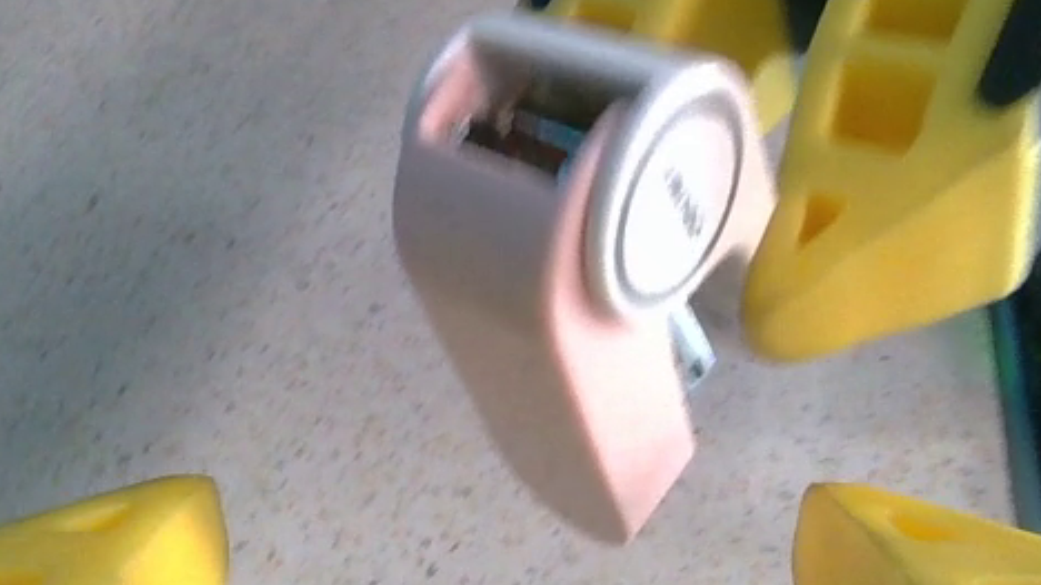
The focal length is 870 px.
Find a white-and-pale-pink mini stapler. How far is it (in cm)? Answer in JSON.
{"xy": [588, 179], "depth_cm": 7.3}
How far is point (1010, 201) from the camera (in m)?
0.093
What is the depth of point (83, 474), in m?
0.293
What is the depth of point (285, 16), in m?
0.481
